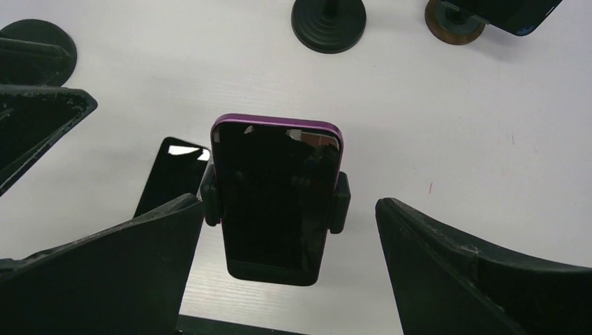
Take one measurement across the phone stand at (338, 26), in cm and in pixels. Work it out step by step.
Real span ≈ 10.6 cm
Edge pixels: (292, 26), (364, 26)
Span in the image = 364 − 292 = 72 px
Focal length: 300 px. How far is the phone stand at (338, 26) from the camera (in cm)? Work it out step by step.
Depth = focal length × real span / span in the image = 300 × 10.6 / 72 = 44.2 cm
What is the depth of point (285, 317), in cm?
38.4
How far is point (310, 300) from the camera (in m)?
0.388
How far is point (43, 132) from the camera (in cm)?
16.0
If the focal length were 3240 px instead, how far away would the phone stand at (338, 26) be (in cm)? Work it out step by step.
Depth = focal length × real span / span in the image = 3240 × 10.6 / 72 = 477.0 cm
